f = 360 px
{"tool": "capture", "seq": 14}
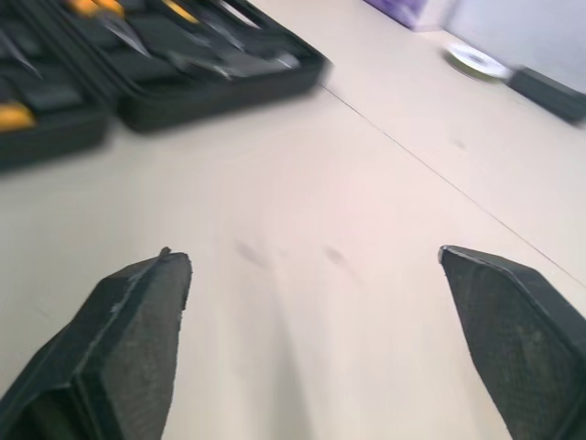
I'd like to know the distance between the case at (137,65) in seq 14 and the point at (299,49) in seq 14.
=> About 152 millimeters.
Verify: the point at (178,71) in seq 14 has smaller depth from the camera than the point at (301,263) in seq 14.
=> No.
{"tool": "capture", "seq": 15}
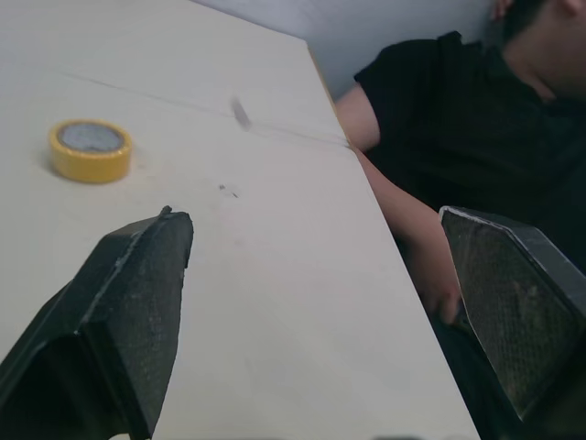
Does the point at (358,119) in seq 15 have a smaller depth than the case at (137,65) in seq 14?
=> No.
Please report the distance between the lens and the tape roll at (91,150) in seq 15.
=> About 226 millimeters.
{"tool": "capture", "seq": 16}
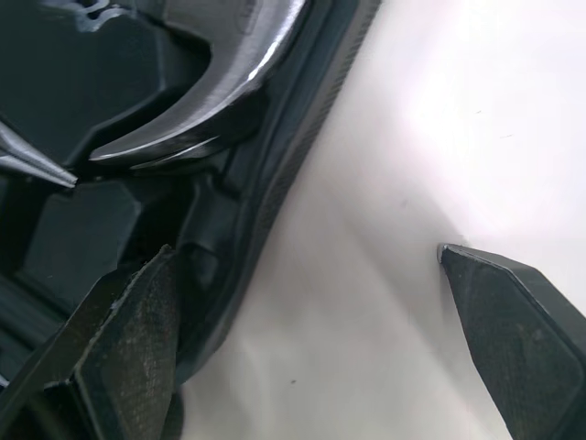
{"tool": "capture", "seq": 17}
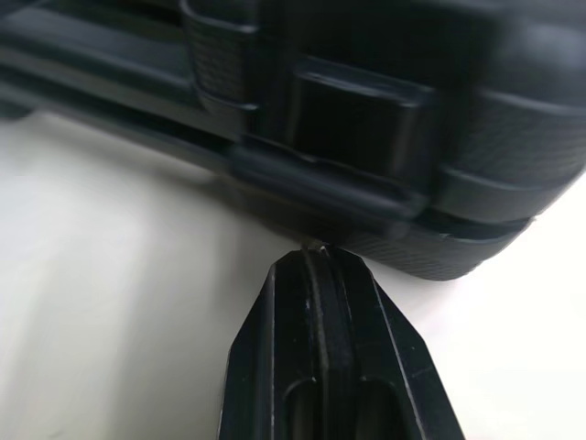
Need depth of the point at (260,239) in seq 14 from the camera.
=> About 202 millimeters.
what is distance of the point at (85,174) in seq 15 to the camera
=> About 229 millimeters.
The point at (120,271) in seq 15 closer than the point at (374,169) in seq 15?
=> Yes.
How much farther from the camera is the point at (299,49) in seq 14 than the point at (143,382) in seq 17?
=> 256 millimeters.
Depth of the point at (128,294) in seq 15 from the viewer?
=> About 60 millimeters.
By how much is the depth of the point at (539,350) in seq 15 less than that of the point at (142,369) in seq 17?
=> 21 millimeters.
